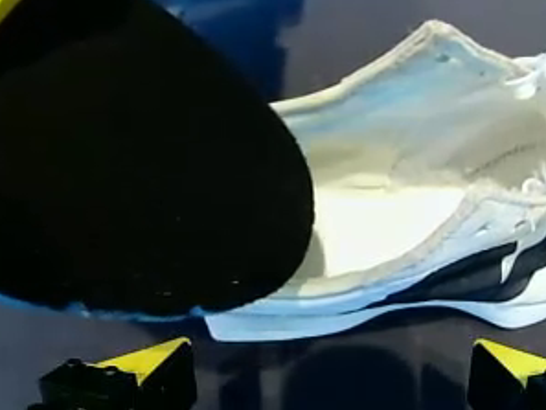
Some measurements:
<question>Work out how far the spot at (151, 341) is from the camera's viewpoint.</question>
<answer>around 20.7 centimeters</answer>
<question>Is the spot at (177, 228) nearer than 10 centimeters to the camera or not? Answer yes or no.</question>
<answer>yes</answer>
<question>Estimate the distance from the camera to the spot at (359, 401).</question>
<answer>around 17.4 centimeters</answer>
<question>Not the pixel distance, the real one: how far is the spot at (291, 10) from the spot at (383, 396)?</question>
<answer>around 27.7 centimeters</answer>
